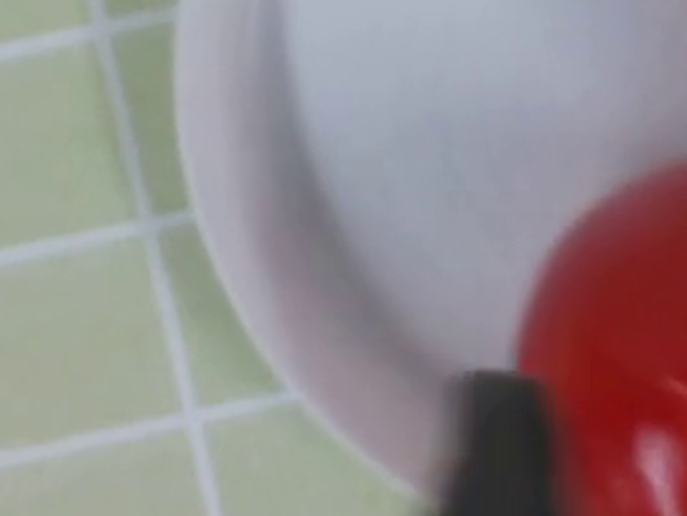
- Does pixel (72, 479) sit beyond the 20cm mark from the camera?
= yes
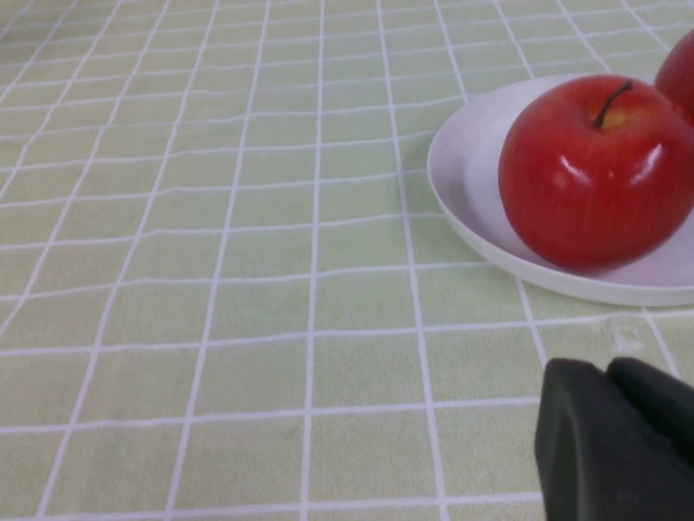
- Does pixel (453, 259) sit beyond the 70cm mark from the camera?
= no
